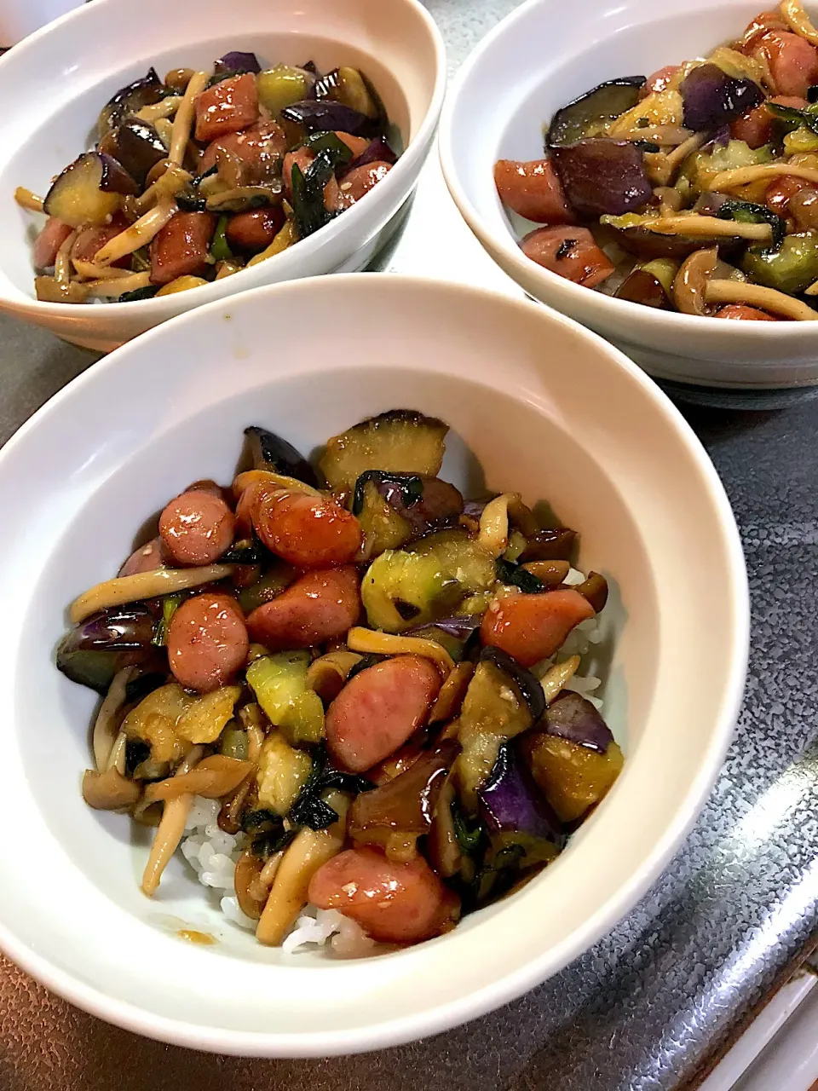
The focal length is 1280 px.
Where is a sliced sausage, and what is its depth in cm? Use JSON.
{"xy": [385, 896], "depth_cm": 28.4}
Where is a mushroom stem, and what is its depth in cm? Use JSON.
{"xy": [169, 829], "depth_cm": 32.0}
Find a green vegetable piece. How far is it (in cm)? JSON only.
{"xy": [425, 580], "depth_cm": 32.9}
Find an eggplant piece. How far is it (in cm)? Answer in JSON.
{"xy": [493, 718], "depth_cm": 29.7}
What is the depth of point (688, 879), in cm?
32.6
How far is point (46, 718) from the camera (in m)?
0.328
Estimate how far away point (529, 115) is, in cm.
43.6
